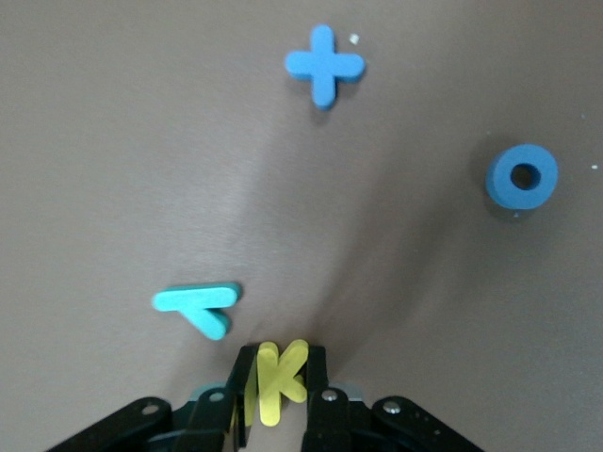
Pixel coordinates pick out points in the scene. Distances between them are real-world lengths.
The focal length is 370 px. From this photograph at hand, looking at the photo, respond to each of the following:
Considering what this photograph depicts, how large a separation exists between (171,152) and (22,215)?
0.239ft

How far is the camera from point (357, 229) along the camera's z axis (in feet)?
0.492

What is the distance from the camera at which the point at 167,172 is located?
0.153m

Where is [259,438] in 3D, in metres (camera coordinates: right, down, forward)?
(-0.020, 0.091, 0.159)

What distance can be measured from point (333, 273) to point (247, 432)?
6.9 centimetres

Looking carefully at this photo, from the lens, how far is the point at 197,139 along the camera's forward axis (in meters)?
0.151

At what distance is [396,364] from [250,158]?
10.6 cm

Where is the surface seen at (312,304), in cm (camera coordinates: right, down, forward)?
(0.3, 3.1, 15.3)

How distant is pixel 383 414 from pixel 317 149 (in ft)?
0.324

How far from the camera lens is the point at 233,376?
135mm

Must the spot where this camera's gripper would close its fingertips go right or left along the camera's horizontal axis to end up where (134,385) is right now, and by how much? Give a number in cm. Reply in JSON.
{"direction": "left", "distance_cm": 6.5}

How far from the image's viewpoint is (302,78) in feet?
0.475

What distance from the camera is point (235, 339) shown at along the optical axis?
0.156m

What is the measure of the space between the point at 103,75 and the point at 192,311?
10.6cm

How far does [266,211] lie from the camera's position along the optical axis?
152 millimetres

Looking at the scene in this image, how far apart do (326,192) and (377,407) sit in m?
0.081

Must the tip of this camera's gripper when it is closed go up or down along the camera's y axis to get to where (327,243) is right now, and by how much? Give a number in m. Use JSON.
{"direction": "up", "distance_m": 0.057}

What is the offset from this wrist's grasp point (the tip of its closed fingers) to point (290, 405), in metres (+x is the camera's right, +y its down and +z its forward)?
(0.004, 0.013, -0.007)

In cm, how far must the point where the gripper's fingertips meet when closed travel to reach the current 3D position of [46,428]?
11.0

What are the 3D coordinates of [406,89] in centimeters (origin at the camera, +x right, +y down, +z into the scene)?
(4.1, -5.6, 14.5)

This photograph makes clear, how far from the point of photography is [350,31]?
0.475 feet

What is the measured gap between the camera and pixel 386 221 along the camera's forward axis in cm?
14.9
